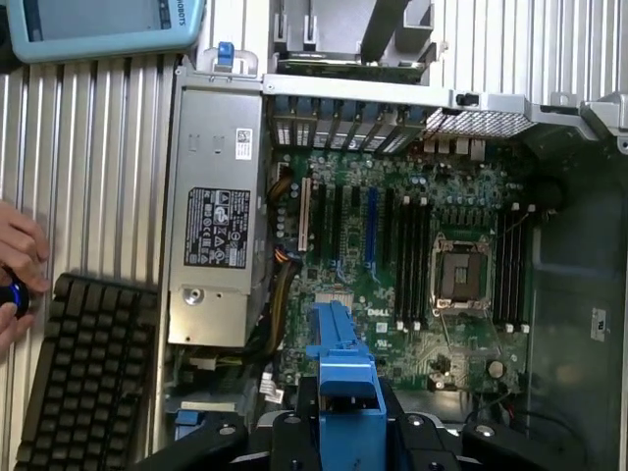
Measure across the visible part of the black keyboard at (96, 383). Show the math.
Actual size ≈ 12.1 cm
Edge pixels: (36, 370), (141, 394)
Size in the image = √((141 − 36)² + (394 − 370)²) = 108 px
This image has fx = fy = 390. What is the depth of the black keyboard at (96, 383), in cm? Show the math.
Distance = focal length × actual size / size in the image = 390 × 12.1 / 108 = 43.7 cm
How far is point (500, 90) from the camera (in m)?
0.500
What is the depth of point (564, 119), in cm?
34.7
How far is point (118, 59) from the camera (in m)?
0.481
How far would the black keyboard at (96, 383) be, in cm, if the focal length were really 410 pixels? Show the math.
Distance = focal length × actual size / size in the image = 410 × 12.1 / 108 = 45.9 cm
